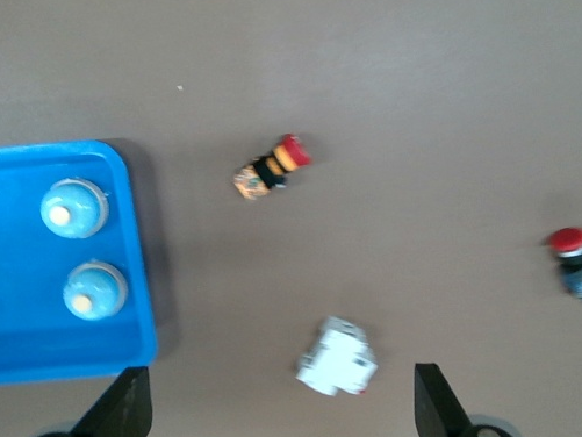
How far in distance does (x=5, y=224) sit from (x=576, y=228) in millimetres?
641

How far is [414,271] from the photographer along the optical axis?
50.8cm

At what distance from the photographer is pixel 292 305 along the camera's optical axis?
0.524m

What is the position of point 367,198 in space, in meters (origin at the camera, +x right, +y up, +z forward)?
(0.084, 0.022, 0.490)

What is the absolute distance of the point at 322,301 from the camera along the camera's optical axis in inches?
20.53

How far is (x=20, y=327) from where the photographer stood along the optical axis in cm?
54.2

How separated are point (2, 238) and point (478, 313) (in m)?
0.550

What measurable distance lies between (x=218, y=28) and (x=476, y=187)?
0.320 meters

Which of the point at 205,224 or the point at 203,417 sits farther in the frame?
the point at 203,417

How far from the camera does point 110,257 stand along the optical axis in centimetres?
51.8

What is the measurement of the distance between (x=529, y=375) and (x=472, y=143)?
0.296 metres

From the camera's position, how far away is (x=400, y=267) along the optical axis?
508 millimetres

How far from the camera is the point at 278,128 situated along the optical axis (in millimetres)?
476

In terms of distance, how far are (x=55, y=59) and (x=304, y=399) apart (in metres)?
0.473

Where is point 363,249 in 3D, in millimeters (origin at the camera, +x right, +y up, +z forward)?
(81, -34, 504)

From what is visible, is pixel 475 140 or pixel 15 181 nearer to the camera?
pixel 475 140

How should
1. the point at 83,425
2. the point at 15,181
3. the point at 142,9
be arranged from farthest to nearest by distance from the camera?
the point at 15,181 → the point at 142,9 → the point at 83,425

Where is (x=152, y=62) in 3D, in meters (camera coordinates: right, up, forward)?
(-0.142, 0.161, 0.466)

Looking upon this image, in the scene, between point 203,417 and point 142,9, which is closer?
point 142,9

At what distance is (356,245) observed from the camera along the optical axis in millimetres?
503

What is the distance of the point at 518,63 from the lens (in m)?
0.450

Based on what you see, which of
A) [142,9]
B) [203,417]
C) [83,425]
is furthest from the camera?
[203,417]

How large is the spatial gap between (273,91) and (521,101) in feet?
0.856
